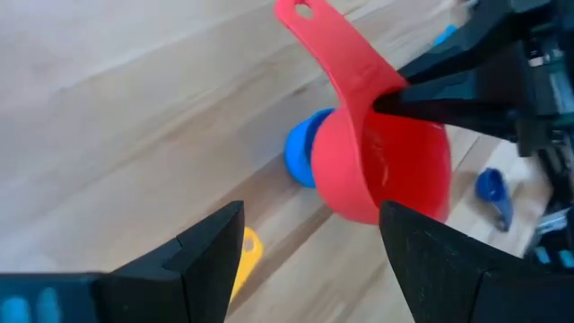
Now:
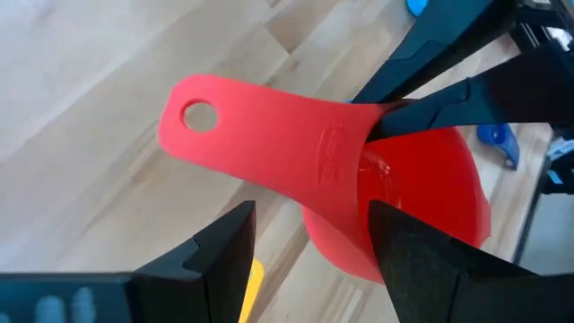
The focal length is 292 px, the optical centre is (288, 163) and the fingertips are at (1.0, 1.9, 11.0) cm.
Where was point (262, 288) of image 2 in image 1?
[255, 271]
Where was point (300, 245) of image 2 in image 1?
[300, 238]
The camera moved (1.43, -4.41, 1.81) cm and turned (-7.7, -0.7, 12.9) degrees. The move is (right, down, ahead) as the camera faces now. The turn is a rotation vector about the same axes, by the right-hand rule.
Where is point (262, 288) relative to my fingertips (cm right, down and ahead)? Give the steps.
Match in image 1: (255, 271)
Lens distortion: small
Corrected for the turn = (255, 271) rotated by (7.7, 0.7, -12.9) degrees = (279, 232)
Disparity in y = 232 - 288 = -56 px
Pixels from centre = 232 - 163 = 69 px
Depth = (focal length * move down - pixels from centre * move ahead) / disparity = (292 * (-4.41) - 69 * 1.81) / (-56) = (-1287.72 - 124.89) / (-56) = -1412.61 / (-56) = 25.2 cm
Right of the camera = (x - centre x) * depth / focal length = (262 - 288) * 25.2 / 292 = -2.2 cm
Down from the camera = (y - centre y) * depth / focal length = (288 - 163) * 25.2 / 292 = 10.8 cm
Offset = (right, down, depth) - fingertips = (-2.2, 10.8, 25.2) - (1.0, 1.9, 11.0) = (-3.2, 8.9, 14.2) cm
If I closed now, would that point be between the fingertips? no
